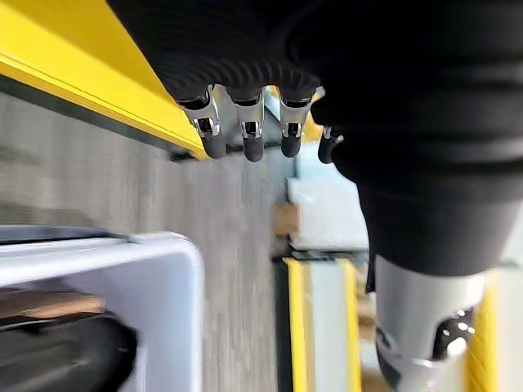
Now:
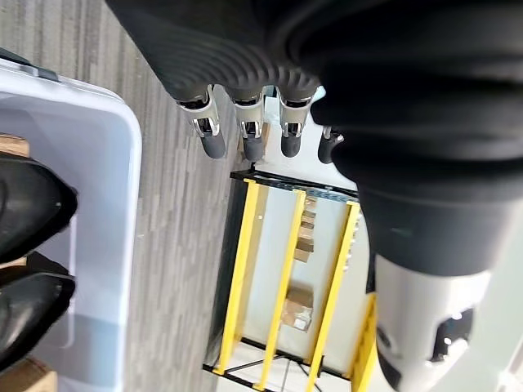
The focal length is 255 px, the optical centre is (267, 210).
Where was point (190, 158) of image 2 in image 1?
[234, 257]
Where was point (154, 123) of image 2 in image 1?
[200, 234]
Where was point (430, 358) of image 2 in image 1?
on the gripper
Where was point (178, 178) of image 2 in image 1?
[226, 279]
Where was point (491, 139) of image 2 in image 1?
on the gripper
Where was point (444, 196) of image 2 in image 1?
on the gripper
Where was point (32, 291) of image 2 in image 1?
out of view
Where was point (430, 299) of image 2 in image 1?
on the gripper
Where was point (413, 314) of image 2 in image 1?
on the gripper
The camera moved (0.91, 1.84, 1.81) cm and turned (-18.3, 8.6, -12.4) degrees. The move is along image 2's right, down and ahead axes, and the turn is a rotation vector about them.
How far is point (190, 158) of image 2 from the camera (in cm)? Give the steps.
Match in image 1: (234, 257)
Lens distortion: small
Without the rotation = (234, 257) rotated by (18.3, -8.6, 12.4) degrees = (193, 163)
Shift in y = 163 − 158 = 5 px, too small to triangulate
Depth by eye ≈ 115.8 cm
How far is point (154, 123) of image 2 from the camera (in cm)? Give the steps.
Match in image 1: (200, 234)
Lens distortion: small
Without the rotation = (200, 234) rotated by (18.3, -8.6, 12.4) degrees = (159, 130)
Shift in y = 130 − 123 = 7 px, too small to triangulate
Depth by eye ≈ 89.0 cm
